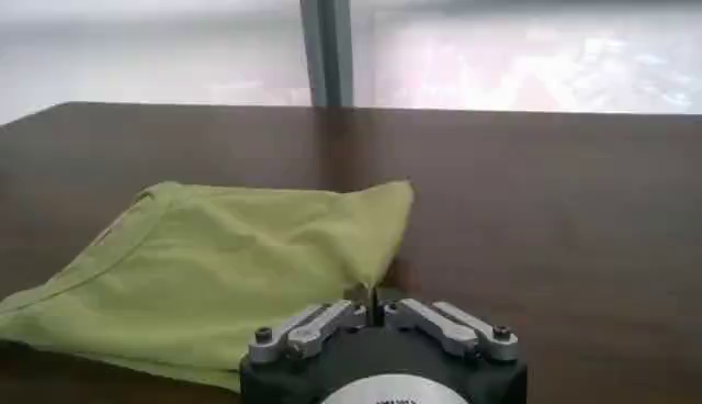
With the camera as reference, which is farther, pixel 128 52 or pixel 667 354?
pixel 128 52

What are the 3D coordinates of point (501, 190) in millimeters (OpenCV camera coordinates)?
(148, -17, 357)

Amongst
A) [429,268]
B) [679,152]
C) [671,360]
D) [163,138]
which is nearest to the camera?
[671,360]

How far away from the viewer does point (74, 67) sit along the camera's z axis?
0.877m

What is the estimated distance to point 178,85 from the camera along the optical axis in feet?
2.781

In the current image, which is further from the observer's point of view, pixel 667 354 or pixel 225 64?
pixel 225 64

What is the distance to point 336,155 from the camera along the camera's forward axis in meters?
0.459

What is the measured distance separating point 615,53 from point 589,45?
0.049 metres

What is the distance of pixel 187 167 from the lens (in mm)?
466

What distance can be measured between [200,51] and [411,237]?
728 millimetres

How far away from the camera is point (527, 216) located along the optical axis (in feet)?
1.042

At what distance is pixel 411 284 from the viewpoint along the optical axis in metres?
0.262

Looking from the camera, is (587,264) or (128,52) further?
(128,52)

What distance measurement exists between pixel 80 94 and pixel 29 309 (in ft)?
3.023

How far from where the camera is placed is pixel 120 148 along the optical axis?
0.542 m

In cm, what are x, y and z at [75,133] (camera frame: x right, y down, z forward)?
(-48.8, -12.9, 61.9)

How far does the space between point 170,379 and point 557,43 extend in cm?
75.3

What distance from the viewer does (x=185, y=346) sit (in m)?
0.207

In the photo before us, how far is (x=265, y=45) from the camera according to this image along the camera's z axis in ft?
2.492

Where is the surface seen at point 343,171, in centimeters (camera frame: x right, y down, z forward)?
(-1.1, -4.1, 41.8)

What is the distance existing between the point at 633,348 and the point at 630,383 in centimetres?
2.5

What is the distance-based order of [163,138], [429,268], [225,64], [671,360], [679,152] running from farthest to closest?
[225,64]
[163,138]
[679,152]
[429,268]
[671,360]

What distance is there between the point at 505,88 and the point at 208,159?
56.0cm
